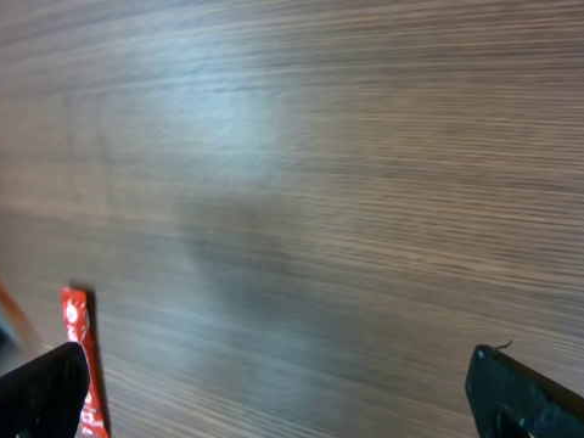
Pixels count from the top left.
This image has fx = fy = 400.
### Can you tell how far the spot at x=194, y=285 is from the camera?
11.4 inches

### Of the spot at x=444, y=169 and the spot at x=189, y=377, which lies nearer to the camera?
the spot at x=444, y=169

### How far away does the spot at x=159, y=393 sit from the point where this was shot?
12.9 inches

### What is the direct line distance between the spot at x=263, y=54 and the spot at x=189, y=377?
9.7 inches

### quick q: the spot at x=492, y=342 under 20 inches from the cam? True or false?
true

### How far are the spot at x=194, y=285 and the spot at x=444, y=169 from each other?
7.4 inches

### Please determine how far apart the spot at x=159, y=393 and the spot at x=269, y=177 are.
8.5 inches

